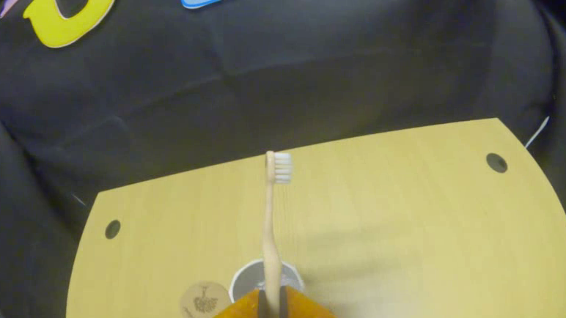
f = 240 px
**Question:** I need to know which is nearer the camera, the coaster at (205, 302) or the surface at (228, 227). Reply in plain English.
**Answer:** Comparing how far the coaster at (205, 302) and the surface at (228, 227) are from the camera, the nearer is the coaster at (205, 302).

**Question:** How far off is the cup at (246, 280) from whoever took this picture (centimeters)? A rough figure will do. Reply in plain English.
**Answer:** The cup at (246, 280) lies at roughly 23 centimeters from the camera.

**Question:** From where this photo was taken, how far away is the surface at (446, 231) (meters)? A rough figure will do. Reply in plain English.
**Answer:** The camera is separated from the surface at (446, 231) by 0.28 meters.

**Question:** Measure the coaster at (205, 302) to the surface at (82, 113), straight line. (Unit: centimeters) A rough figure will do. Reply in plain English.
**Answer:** The real-world distance between the coaster at (205, 302) and the surface at (82, 113) is approximately 55 centimeters.

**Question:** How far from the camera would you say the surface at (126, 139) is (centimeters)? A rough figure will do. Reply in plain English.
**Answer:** In this image, the depth of the surface at (126, 139) is roughly 49 centimeters.

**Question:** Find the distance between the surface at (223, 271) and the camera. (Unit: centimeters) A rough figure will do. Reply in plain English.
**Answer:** In this image, the depth of the surface at (223, 271) is roughly 31 centimeters.

